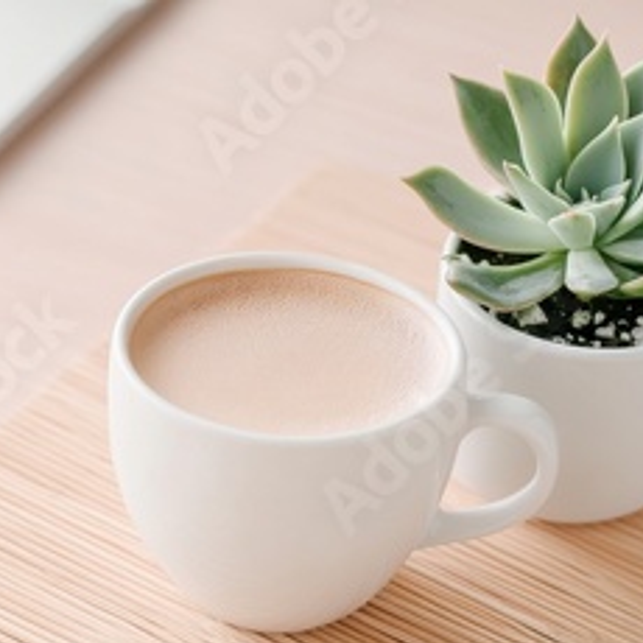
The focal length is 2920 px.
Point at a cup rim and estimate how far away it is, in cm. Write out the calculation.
Position in the image: (283, 264)
Endpoints: (116, 322), (462, 348)
Size in pixels = √((462 - 116)² + (348 - 322)²) = 347 px
Physical size ≈ 8.8 cm
Distance from the camera = focal length · physical size / size in pixels = 2920 · 8.8 / 347 = 74.1 cm
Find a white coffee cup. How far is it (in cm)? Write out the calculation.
Position in the image: (306, 487)
Endpoints: (121, 482), (552, 459)
Size in pixels = √((552 - 121)² + (482 - 459)²) = 432 px
Physical size ≈ 10.3 cm
Distance from the camera = focal length · physical size / size in pixels = 2920 · 10.3 / 432 = 69.6 cm
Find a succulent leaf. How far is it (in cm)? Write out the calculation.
Position in the image: (479, 213)
Endpoints: (409, 177), (552, 247)
Size in pixels = √((552 - 409)² + (247 - 177)²) = 159 px
Physical size ≈ 4.0 cm
Distance from the camera = focal length · physical size / size in pixels = 2920 · 4.0 / 159 = 73.5 cm
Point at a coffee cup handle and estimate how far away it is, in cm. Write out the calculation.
Position in the image: (515, 501)
Endpoints: (471, 538), (535, 403)
Size in pixels = √((535 - 471)² + (538 - 403)²) = 149 px
Physical size ≈ 3.6 cm
Distance from the camera = focal length · physical size / size in pixels = 2920 · 3.6 / 149 = 70.6 cm
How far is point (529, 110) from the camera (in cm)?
73.6
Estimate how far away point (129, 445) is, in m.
0.706
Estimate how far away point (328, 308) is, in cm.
72.9
